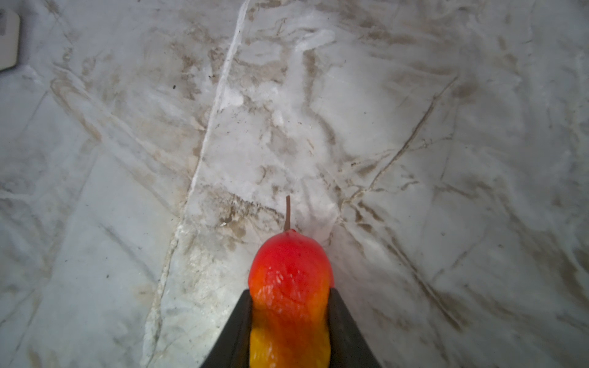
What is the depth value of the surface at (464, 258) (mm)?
Around 112 mm.
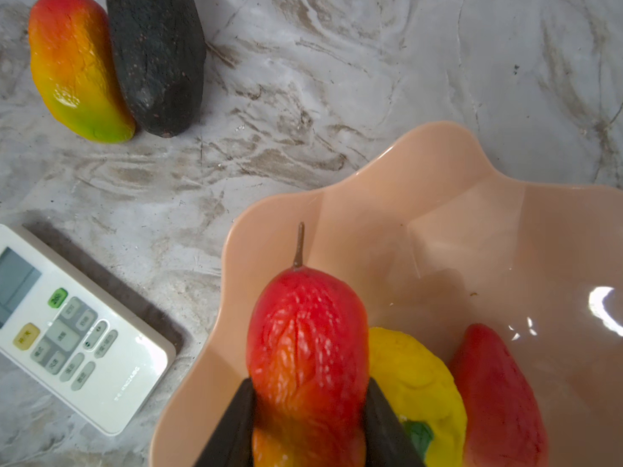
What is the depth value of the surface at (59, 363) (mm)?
Around 162 mm.
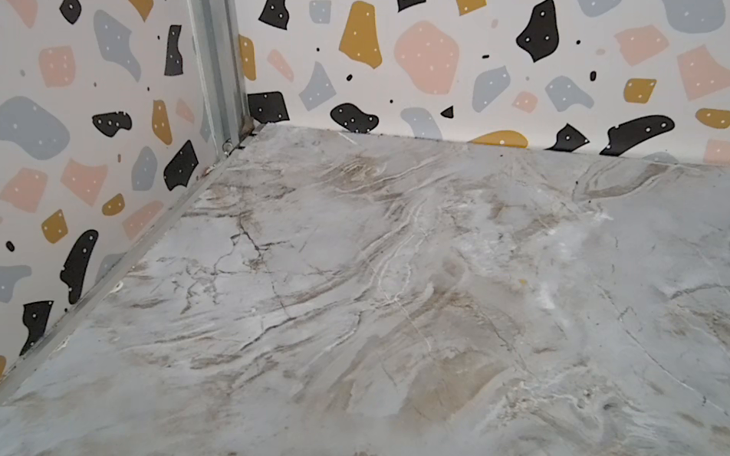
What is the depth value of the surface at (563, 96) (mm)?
Around 482 mm.
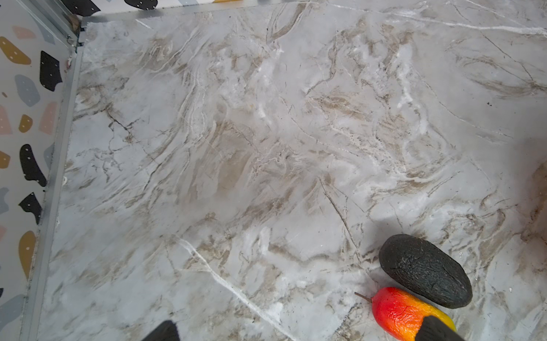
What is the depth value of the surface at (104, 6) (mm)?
Around 461 mm.
